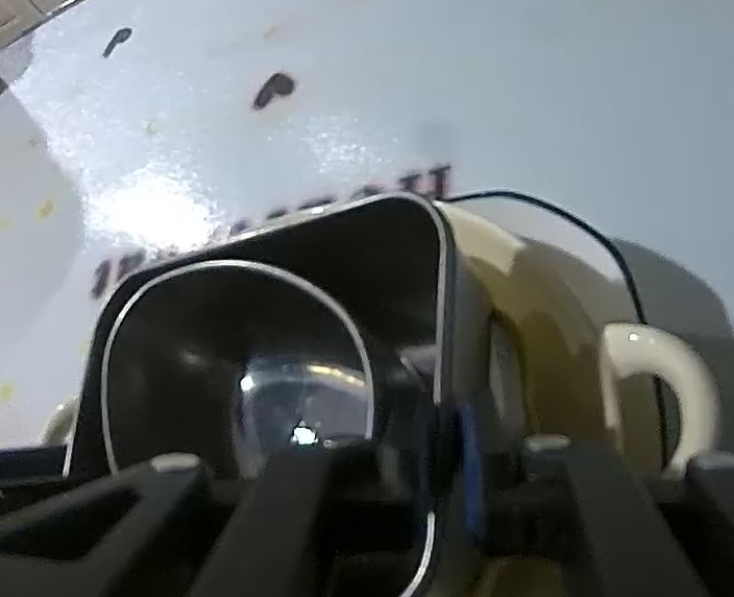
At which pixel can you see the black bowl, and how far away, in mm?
[240,337], 223 mm

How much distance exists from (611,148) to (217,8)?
1.097ft

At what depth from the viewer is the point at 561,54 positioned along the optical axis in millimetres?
321

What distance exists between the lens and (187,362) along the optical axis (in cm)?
22.3

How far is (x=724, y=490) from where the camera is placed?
0.266ft

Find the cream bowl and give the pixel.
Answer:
(553, 295)

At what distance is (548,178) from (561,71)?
0.191 feet

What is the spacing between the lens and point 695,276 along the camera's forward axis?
9.51 inches

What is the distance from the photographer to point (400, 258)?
198 mm

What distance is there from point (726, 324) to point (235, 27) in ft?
1.223

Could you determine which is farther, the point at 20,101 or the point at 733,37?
the point at 20,101

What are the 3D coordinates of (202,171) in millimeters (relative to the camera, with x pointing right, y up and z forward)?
(-92, 69, 414)

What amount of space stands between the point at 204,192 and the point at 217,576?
0.351 metres

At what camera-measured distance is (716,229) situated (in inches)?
9.65

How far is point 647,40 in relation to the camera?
300 mm

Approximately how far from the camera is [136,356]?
21.5cm

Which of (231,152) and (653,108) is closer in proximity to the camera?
(653,108)

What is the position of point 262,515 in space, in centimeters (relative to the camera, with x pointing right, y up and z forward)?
(-1.2, -2.4, 8.2)

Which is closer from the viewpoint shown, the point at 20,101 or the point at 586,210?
the point at 586,210
